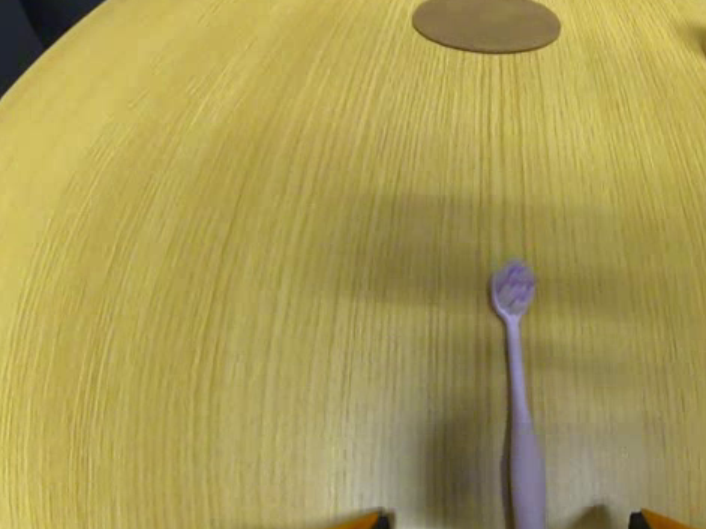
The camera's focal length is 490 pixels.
The desk at x=162, y=282 is at a depth of 181 mm.
From the lens, the spot at x=258, y=330 is about 164 mm away.
The depth of the spot at x=451, y=84 minus the depth of the spot at x=379, y=438 comes out to 75 mm.
